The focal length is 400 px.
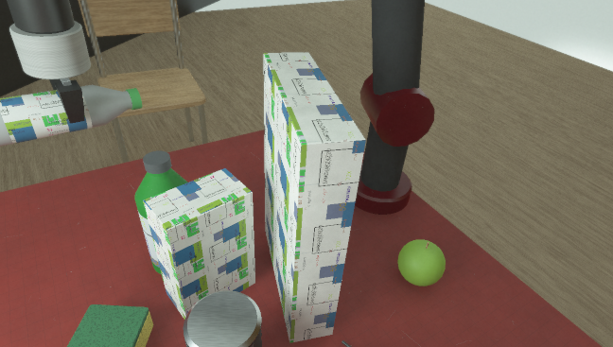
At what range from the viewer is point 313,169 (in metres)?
0.332

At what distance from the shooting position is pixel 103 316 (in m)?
0.464

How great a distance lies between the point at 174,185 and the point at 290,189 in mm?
186

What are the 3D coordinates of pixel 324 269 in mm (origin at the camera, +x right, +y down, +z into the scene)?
(20, 101, 416)

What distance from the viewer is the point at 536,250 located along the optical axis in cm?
186.9

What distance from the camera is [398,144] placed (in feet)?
1.993

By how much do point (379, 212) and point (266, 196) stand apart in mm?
211

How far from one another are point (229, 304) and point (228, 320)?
1.7cm

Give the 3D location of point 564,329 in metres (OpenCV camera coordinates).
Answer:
(0.347, 0.210, 0.519)

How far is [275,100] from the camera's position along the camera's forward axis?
0.414m

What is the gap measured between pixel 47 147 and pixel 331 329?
2392 mm

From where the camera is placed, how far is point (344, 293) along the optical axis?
21.62 inches

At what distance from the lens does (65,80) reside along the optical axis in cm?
49.5

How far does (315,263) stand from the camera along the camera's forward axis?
40.6 centimetres

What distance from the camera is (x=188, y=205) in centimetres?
43.3

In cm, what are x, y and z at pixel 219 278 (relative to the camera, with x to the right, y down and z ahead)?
(-10.7, 13.1, 49.8)
